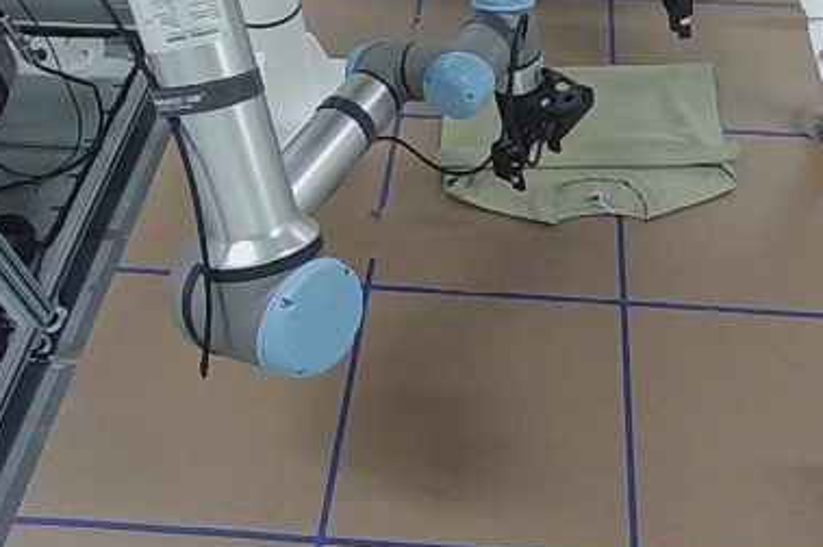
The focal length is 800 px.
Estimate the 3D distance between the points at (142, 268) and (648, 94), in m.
0.94
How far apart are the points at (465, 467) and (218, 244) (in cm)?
49.5
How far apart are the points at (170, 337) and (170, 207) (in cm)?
26.8
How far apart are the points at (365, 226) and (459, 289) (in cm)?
20.2
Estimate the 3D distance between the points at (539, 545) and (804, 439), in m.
0.40
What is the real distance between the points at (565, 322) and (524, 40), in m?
0.42
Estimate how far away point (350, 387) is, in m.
1.15
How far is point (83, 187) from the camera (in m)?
2.36
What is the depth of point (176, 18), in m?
0.63
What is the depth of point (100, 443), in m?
1.09
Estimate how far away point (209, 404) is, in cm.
113.1
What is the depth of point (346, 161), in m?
0.95
